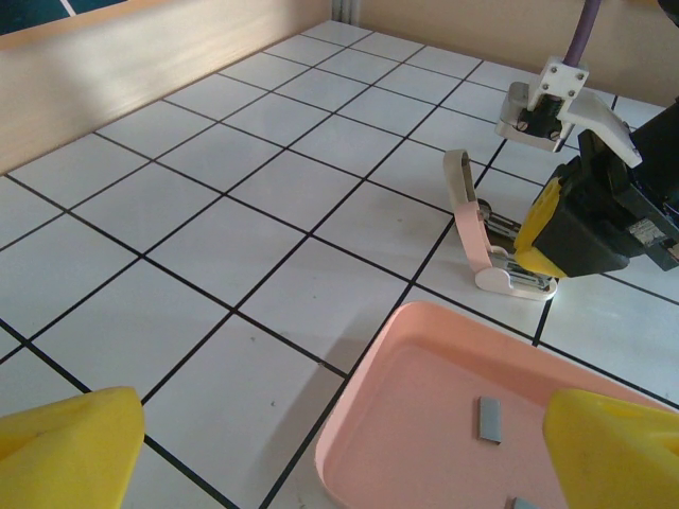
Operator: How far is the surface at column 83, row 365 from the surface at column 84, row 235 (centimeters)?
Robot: Around 13cm, point to point.
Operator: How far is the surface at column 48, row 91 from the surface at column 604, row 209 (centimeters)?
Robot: Around 51cm, point to point.
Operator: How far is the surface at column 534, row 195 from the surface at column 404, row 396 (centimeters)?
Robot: Around 27cm, point to point.
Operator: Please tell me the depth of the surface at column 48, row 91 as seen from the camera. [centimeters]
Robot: Maybe 42cm.
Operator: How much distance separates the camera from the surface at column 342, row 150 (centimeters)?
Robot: Roughly 47cm from the viewpoint.
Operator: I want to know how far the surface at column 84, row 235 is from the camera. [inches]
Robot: Roughly 14in.
